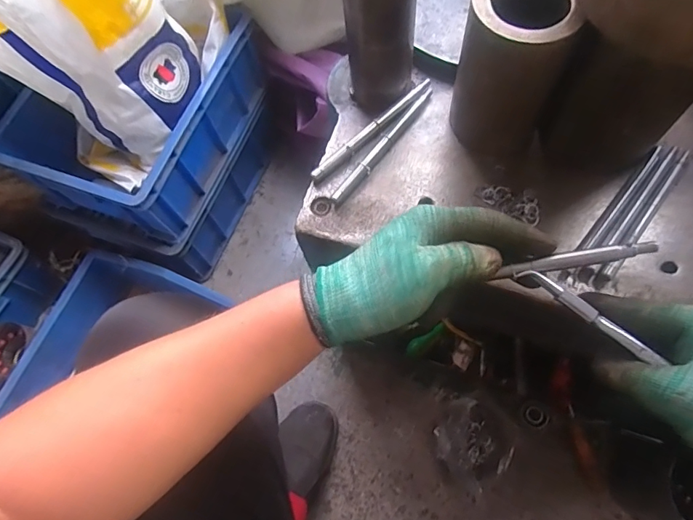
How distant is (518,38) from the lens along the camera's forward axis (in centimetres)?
33.2

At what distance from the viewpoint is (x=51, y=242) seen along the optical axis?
2.734ft

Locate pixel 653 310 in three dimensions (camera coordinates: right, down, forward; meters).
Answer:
(0.193, 0.032, 0.271)

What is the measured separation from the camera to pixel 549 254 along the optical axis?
29.9 centimetres

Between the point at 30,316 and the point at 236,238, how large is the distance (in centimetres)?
39.4

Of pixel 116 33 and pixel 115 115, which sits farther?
pixel 115 115

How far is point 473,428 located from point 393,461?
0.147 metres

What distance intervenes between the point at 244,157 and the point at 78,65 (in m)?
0.307

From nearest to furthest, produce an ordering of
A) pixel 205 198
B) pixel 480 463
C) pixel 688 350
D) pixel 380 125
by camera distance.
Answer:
pixel 688 350 < pixel 380 125 < pixel 480 463 < pixel 205 198

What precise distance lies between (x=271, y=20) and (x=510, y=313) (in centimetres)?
65.2

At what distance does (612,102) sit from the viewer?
369 millimetres

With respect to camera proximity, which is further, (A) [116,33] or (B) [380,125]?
(A) [116,33]

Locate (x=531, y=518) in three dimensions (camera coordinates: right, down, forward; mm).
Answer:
(301, 420, 694)

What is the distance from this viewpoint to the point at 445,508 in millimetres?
709

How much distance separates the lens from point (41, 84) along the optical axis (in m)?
0.673

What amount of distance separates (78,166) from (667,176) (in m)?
0.873

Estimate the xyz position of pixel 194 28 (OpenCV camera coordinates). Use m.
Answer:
(-0.253, -0.387, 0.781)

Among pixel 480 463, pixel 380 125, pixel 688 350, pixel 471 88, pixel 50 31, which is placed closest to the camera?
pixel 688 350

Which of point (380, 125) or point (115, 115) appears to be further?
point (115, 115)

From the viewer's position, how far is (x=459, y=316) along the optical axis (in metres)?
0.772

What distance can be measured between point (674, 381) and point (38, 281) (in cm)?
94.4

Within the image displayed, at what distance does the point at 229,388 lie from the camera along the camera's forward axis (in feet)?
0.985

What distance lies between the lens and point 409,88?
18.82 inches
